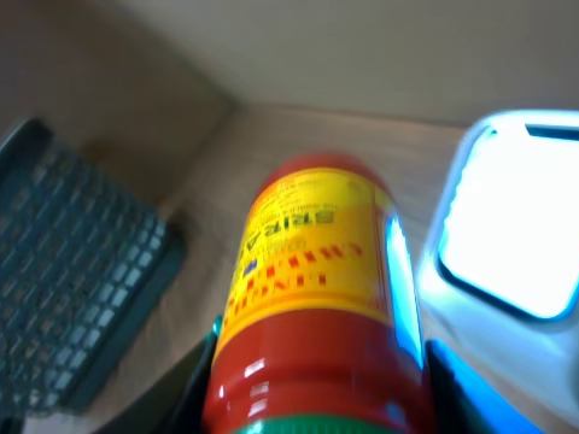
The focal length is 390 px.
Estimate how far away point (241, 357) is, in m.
0.07
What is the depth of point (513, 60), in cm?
23.9
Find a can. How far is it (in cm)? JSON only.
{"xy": [317, 367], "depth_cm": 6.6}
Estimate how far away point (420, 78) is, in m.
0.33
